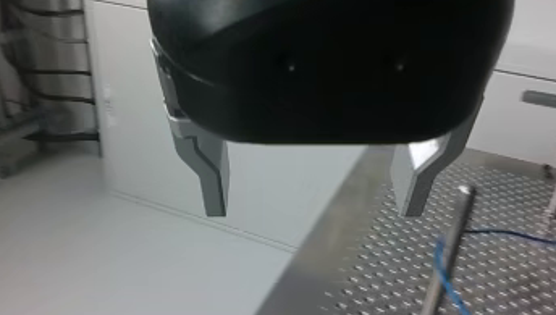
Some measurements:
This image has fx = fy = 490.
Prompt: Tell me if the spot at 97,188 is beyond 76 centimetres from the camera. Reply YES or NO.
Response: YES

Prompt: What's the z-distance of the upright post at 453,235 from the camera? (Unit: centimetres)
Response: 32.0

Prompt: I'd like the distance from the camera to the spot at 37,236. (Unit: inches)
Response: 61.7

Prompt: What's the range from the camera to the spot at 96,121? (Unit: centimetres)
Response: 196.9

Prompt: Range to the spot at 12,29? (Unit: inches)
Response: 69.7

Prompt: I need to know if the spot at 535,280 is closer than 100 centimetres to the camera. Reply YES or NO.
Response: YES

